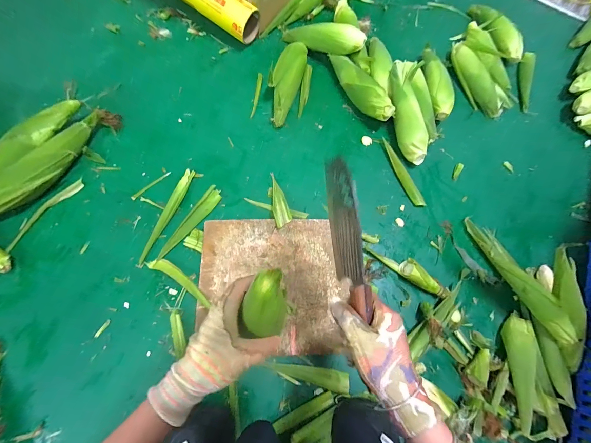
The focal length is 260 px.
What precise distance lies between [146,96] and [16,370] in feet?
2.03

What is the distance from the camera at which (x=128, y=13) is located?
29.33 inches

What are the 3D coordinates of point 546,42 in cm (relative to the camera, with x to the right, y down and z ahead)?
(82.6, -58.9, 85.9)

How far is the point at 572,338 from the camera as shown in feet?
1.56

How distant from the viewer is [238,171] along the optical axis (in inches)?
24.19

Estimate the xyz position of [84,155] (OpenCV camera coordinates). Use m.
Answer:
(-0.473, -0.147, 0.580)

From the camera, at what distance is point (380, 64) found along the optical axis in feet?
2.23

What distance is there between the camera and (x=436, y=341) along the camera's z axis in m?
0.50

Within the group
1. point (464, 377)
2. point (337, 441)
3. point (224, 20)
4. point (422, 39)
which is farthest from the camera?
point (422, 39)

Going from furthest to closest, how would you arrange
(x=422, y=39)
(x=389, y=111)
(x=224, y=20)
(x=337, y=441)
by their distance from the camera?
(x=422, y=39), (x=224, y=20), (x=389, y=111), (x=337, y=441)

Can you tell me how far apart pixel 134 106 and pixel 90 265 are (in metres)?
0.39

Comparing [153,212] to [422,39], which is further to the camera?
[422,39]

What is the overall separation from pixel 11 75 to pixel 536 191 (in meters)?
1.41

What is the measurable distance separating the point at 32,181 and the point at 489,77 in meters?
1.09

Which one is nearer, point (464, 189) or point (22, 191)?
point (22, 191)

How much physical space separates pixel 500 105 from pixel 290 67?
57.0cm

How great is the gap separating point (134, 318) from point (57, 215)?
0.28 meters

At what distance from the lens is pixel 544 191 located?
2.193 ft

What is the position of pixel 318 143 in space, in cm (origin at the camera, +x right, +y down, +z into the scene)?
(5.7, -19.6, 65.1)

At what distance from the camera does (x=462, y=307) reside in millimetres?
534

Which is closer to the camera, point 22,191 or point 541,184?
point 22,191

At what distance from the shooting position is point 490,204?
2.113 ft

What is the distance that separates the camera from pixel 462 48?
2.408 feet
